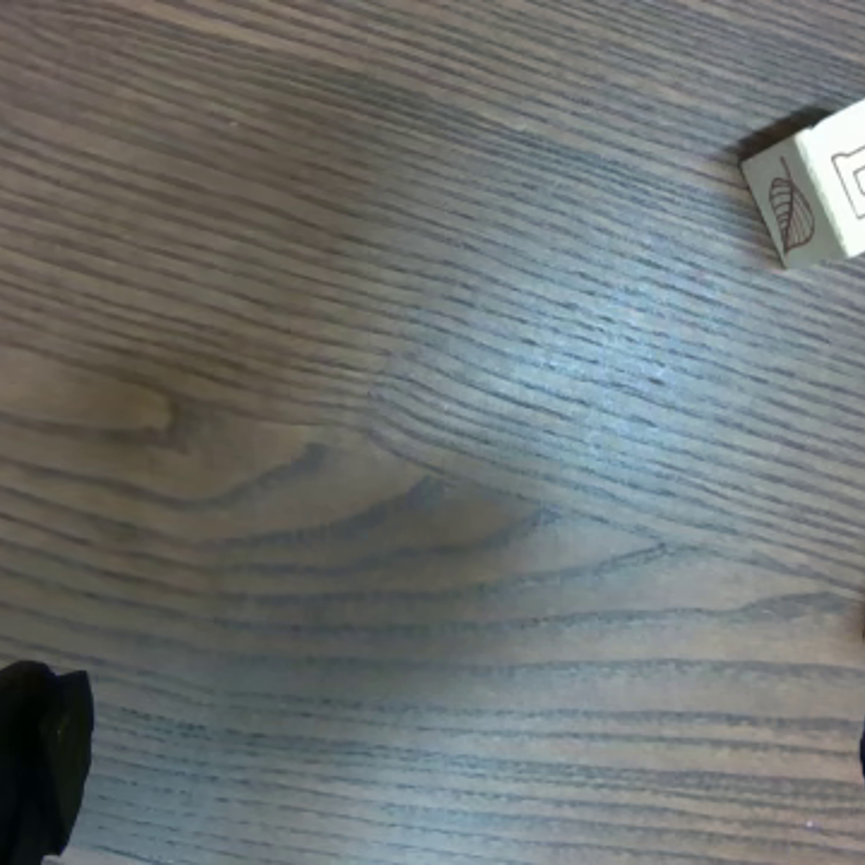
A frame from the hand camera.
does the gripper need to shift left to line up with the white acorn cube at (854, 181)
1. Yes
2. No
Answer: 2
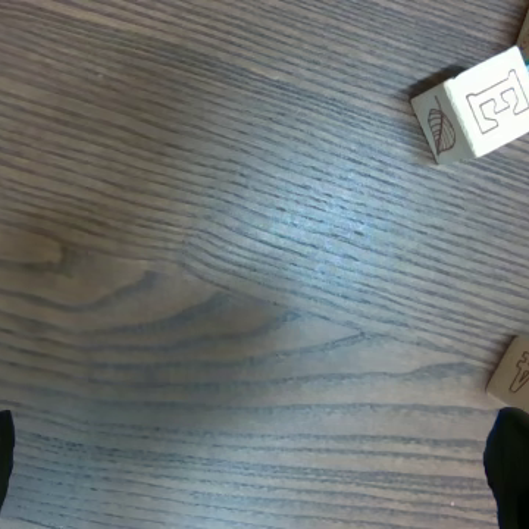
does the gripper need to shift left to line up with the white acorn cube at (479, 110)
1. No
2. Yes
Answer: 1
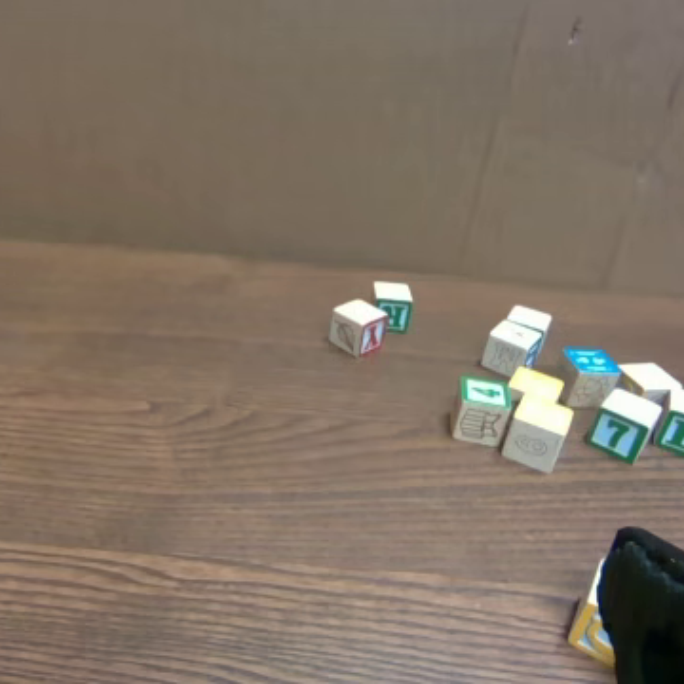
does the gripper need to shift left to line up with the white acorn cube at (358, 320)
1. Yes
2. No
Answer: 2
